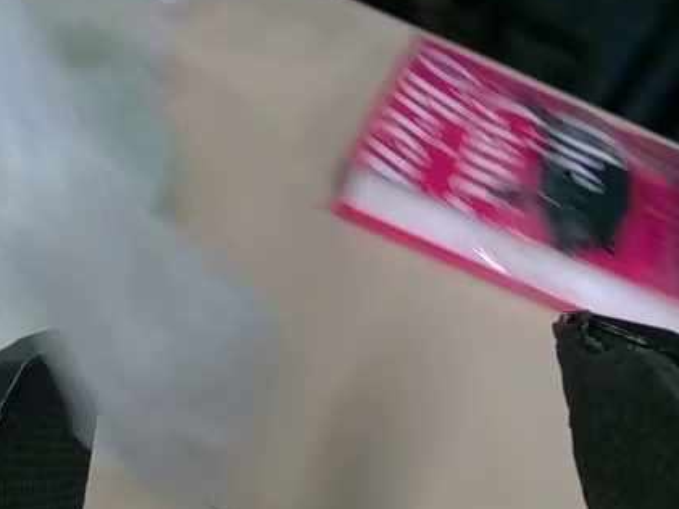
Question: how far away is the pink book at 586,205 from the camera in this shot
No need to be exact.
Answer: ~33 cm

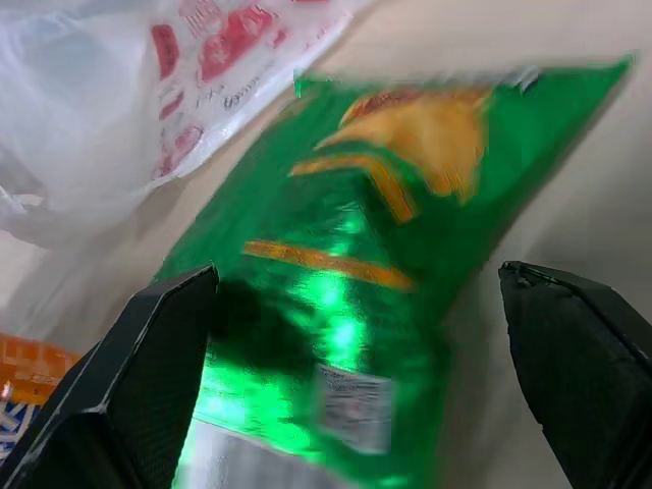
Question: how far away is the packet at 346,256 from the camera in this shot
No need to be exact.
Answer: ~9 cm

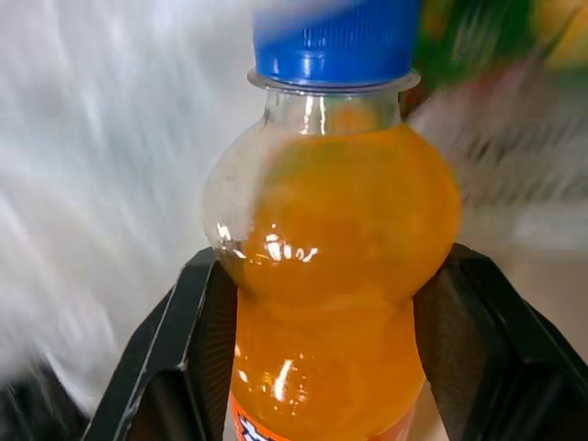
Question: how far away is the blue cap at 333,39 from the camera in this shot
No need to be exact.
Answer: ~6 cm

